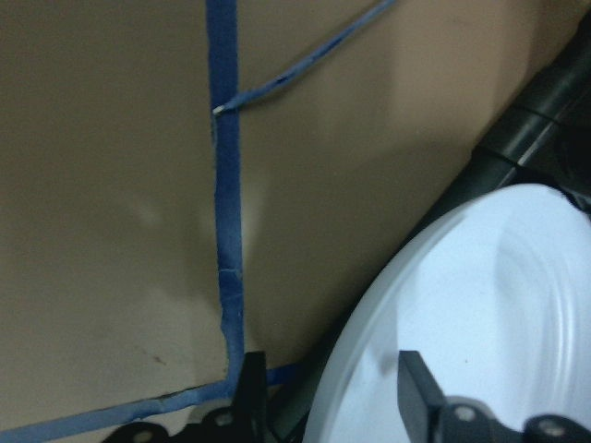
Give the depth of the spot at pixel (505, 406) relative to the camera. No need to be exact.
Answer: About 235 mm
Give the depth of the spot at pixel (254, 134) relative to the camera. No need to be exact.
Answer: About 165 mm
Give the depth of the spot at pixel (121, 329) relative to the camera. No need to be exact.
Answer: About 176 mm
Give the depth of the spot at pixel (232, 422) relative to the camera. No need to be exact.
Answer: About 109 mm
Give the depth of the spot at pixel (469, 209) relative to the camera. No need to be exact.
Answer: About 183 mm
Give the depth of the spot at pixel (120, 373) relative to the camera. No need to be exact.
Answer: About 184 mm
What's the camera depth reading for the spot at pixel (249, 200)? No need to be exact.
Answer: About 175 mm
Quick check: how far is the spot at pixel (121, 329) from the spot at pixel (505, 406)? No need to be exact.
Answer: About 202 mm
